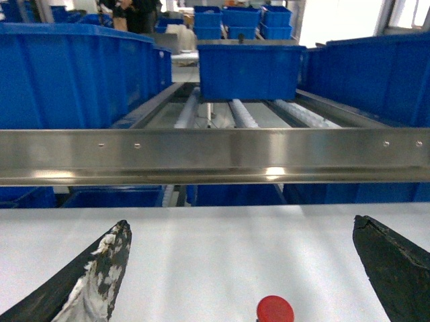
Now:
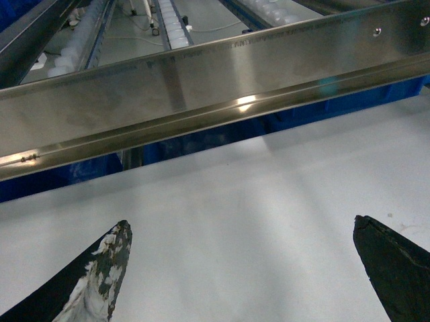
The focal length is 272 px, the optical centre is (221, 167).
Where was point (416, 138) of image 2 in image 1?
[423, 230]
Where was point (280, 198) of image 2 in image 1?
[309, 247]
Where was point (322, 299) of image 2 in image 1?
[337, 320]
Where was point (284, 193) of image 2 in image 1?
[313, 244]
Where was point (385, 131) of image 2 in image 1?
[397, 220]
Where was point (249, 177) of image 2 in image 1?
[287, 229]
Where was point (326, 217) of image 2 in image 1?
[344, 267]
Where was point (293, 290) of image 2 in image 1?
[315, 309]
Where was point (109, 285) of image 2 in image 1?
on the gripper
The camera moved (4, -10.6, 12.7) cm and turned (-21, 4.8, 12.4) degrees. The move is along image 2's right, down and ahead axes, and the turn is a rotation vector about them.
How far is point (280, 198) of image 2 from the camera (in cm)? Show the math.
In image 1: (309, 247)
Lens distortion: small
Without the rotation = (309, 247) rotated by (21, -4.8, -12.4) degrees = (286, 128)
Disparity in y = 128 - 198 = -70 px
Pixels from centre = 128 - 167 = -39 px
Depth = (focal length * move down - pixels from centre * move ahead) / disparity = (272 * (-10.6) - (-39) * 12.7) / (-70) = (-2883.2 - (-495.3)) / (-70) = -2387.9 / (-70) = 34.1 cm
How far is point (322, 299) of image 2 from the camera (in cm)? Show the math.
In image 1: (337, 320)
Lens distortion: small
Without the rotation = (337, 320) rotated by (21, -4.8, -12.4) degrees = (316, 184)
Disparity in y = 184 - 299 = -115 px
Pixels from centre = 184 - 167 = 17 px
Depth = (focal length * move down - pixels from centre * move ahead) / disparity = (272 * (-10.6) - 17 * 12.7) / (-115) = (-2883.2 - 215.9) / (-115) = -3099.1 / (-115) = 26.9 cm
